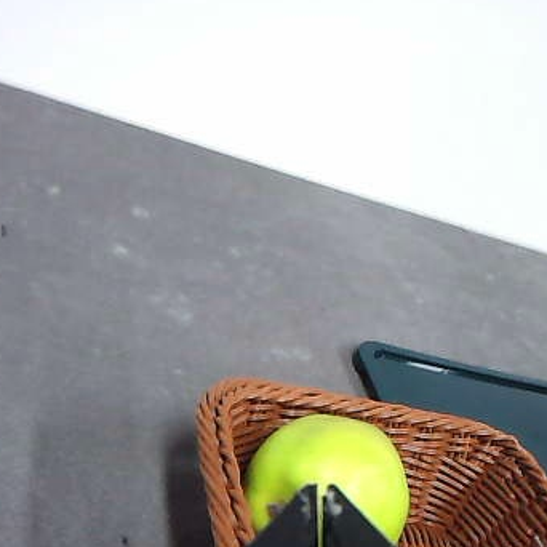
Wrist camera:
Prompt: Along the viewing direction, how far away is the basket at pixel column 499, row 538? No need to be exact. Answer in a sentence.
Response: From the viewpoint of this photo, the basket at pixel column 499, row 538 is 387 millimetres away.

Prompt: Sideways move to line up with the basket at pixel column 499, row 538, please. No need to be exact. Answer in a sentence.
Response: Laterally, the basket at pixel column 499, row 538 lies away from the gripper tips by 95 millimetres right.

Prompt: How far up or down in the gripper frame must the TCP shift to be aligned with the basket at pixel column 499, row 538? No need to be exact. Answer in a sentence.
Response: In the end effector frame, the vertical misalignment between the approach axis and the basket at pixel column 499, row 538 is 151 millimetres down.

